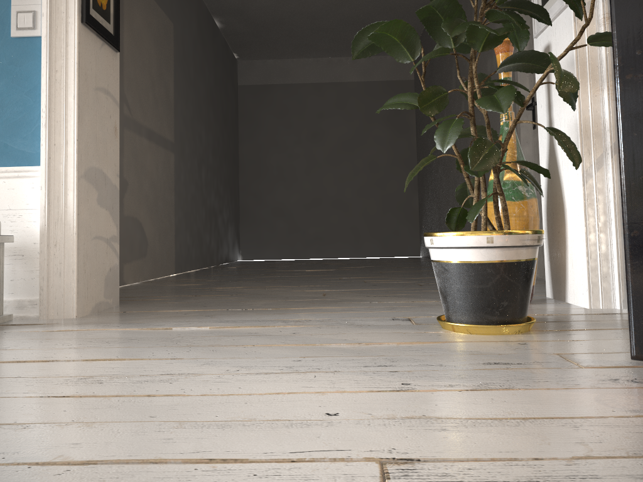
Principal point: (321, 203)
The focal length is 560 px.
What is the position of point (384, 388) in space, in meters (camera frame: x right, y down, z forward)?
(0.12, 0.35, 1.04)

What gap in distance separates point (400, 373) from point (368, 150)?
7.18 m

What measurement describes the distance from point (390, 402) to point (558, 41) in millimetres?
1884

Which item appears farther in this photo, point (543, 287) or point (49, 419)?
point (543, 287)

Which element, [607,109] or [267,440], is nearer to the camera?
[267,440]

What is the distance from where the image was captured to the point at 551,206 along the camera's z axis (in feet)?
7.91

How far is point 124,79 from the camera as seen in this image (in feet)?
12.7

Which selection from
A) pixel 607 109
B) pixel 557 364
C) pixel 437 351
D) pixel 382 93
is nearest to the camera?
pixel 557 364

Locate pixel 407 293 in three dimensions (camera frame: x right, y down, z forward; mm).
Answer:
(433, 456, 2803)

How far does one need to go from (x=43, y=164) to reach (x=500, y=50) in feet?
6.26

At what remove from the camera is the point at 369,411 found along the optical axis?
2.98ft

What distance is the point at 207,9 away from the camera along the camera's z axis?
6.45 m

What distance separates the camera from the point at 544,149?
2.47 meters

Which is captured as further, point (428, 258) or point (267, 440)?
point (428, 258)

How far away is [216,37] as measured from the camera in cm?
689

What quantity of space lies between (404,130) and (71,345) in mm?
7078

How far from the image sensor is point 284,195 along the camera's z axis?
27.0 feet

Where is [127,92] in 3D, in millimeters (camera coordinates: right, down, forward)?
(-1363, -775, 3895)

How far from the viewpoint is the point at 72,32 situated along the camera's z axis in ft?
7.26

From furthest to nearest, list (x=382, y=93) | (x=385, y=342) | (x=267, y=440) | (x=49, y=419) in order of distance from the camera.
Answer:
1. (x=382, y=93)
2. (x=385, y=342)
3. (x=49, y=419)
4. (x=267, y=440)

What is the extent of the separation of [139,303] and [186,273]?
8.25 feet

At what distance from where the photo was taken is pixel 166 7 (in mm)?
4855

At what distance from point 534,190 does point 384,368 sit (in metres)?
1.35
